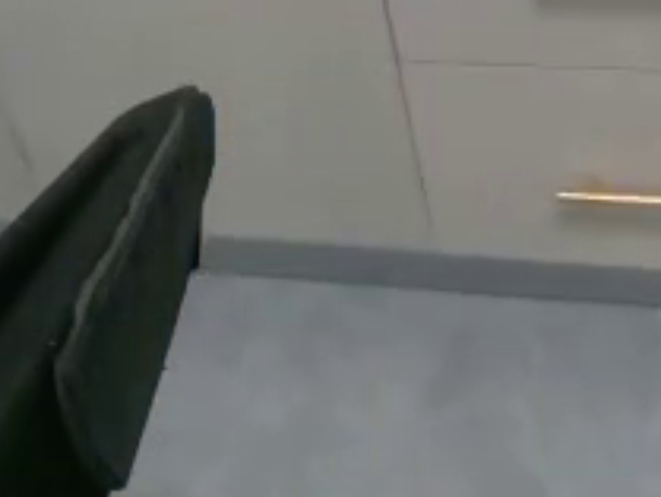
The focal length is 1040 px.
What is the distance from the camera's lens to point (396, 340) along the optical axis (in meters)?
1.059

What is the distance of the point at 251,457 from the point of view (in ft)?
3.342

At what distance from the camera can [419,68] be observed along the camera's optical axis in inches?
32.90

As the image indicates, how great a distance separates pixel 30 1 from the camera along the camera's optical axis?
0.927 m

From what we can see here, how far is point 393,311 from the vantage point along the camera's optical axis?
1084 millimetres

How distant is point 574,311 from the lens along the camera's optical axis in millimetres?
1021

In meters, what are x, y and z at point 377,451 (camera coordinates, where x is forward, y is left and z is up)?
(0.983, -0.048, -0.184)

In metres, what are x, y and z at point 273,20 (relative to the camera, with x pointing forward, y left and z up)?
(0.850, 0.044, 0.185)

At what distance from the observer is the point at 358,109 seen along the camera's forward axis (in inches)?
35.01

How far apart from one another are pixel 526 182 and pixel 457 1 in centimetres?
19.1

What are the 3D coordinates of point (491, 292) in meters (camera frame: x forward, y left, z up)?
(1.066, -0.168, -0.045)

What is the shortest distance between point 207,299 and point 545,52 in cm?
51.9

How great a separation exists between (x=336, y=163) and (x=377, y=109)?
0.283 feet

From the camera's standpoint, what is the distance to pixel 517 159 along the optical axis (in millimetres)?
878

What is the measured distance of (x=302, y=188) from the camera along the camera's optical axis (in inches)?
39.12
